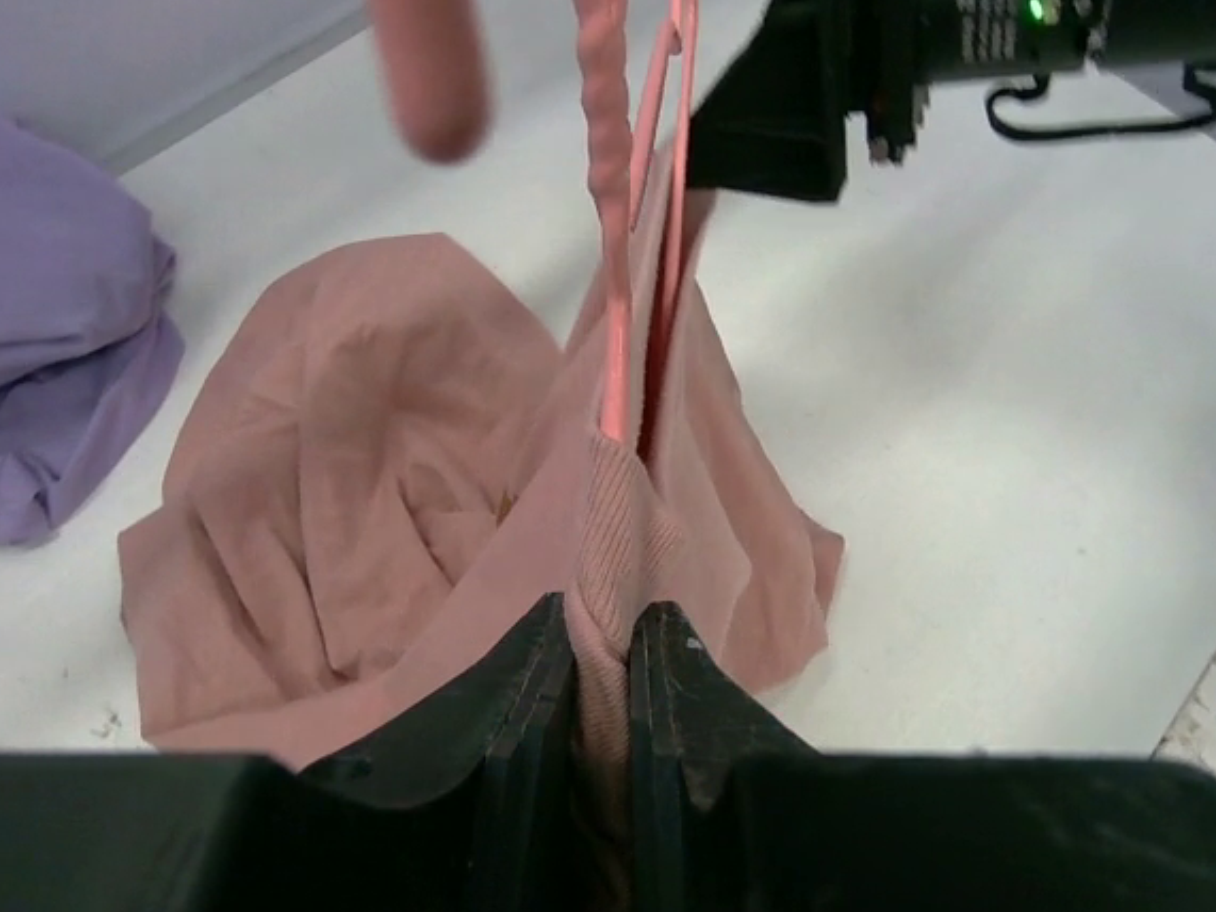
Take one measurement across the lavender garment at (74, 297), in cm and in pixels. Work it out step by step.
Real size ≈ 18.7 cm
Opposite edges: (74, 156), (74, 512)
Apparent size = 512 - 156 = 356 px
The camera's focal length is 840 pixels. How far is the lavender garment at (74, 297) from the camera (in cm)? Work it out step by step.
Depth = focal length · real size / apparent size = 840 · 18.7 / 356 = 44.1 cm
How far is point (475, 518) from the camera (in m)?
0.45
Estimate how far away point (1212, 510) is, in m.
0.51
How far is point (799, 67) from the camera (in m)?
0.28
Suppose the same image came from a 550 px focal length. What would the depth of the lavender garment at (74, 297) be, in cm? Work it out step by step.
Depth = focal length · real size / apparent size = 550 · 18.7 / 356 = 28.9 cm
